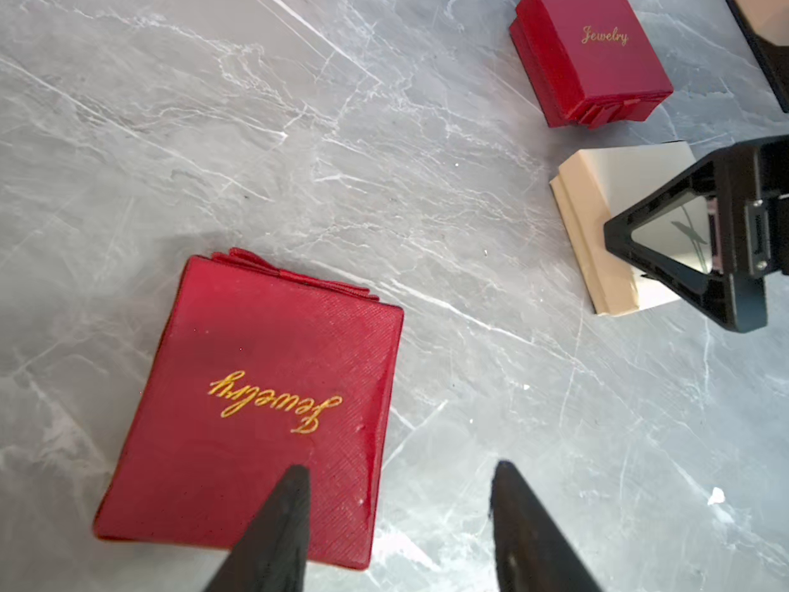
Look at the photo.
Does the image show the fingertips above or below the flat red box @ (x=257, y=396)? below
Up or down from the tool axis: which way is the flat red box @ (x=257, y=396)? down
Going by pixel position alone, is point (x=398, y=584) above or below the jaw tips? below
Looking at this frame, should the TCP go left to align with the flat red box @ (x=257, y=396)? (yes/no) yes
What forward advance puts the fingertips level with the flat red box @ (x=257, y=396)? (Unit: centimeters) approximately 4.9cm
